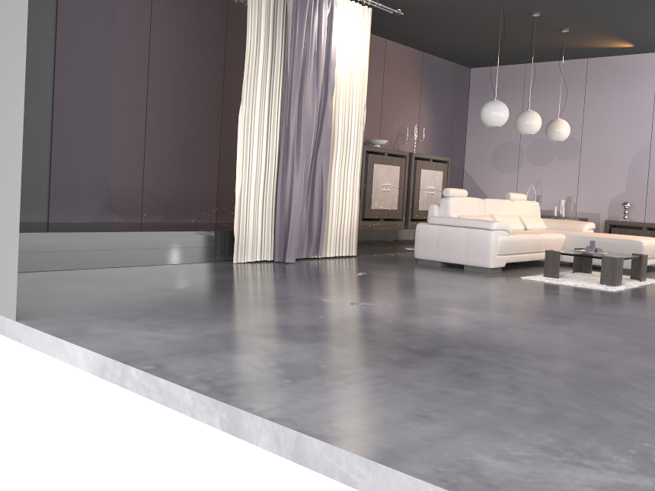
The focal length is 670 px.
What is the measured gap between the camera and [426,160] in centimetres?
1029

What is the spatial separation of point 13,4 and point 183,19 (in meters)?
3.89

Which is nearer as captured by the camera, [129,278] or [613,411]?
[613,411]

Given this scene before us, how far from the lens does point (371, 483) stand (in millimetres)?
1924

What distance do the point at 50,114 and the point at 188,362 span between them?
4.19m

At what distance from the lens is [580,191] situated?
10452mm

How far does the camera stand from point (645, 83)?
32.1 feet

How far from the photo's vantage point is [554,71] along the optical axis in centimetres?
1066

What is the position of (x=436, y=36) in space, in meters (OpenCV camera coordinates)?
(1.54, -2.95, 9.45)

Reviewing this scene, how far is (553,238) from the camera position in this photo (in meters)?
7.88

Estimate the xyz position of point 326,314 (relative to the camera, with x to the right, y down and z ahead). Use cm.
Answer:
(-1, 42, 409)

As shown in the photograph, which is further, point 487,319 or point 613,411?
point 487,319

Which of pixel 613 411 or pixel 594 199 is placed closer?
pixel 613 411

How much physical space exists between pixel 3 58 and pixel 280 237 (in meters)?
3.56

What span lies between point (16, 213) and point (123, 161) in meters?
3.45

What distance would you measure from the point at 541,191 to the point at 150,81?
666cm

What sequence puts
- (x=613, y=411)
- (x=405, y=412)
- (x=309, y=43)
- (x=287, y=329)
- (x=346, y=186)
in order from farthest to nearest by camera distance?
(x=346, y=186) > (x=309, y=43) > (x=287, y=329) > (x=613, y=411) > (x=405, y=412)

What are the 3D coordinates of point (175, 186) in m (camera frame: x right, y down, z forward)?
(-1.64, -0.64, 7.22)

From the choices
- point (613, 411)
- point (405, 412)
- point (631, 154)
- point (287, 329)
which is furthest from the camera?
point (631, 154)

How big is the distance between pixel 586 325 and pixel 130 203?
4527 millimetres

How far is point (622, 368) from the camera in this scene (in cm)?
320

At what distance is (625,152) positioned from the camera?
32.8 ft

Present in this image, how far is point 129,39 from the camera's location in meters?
6.61
